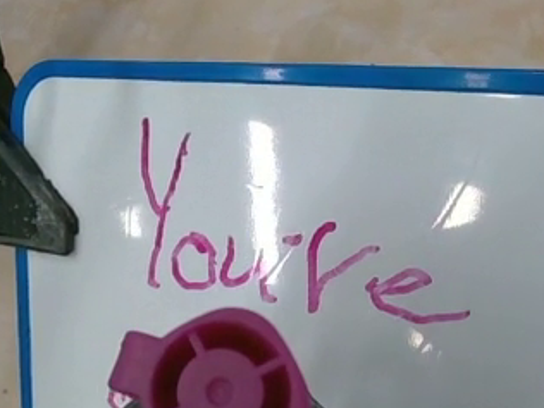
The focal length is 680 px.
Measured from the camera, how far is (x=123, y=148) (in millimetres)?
220

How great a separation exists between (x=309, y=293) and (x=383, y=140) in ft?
0.156

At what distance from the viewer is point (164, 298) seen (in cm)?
21.8

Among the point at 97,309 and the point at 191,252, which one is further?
the point at 97,309

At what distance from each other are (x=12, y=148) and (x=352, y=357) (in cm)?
13.9

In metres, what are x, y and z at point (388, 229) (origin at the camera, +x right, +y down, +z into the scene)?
(0.031, 0.007, 0.180)

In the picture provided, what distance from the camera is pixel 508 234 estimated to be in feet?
0.543

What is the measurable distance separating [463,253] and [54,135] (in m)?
0.143

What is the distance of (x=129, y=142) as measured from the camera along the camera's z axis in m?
0.218

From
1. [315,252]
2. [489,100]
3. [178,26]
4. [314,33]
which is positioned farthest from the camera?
[178,26]

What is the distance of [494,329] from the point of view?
0.168 meters

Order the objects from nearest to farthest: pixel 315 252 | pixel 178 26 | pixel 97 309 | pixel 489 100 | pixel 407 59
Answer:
pixel 489 100 → pixel 315 252 → pixel 97 309 → pixel 407 59 → pixel 178 26

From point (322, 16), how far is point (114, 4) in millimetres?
155

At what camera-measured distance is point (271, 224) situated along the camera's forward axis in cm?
19.7

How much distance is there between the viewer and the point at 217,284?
0.679 ft

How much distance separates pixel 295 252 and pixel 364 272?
0.021 meters

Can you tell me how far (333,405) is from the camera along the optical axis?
19.0 cm

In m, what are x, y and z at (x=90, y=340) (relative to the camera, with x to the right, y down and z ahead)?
(-0.065, 0.049, 0.237)

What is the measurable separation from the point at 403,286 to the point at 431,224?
18 mm

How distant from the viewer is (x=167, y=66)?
0.686ft

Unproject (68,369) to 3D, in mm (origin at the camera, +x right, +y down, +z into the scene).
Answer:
(-76, 61, 244)

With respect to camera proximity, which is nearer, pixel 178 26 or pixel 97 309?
pixel 97 309

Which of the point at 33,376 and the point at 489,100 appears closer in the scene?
the point at 489,100
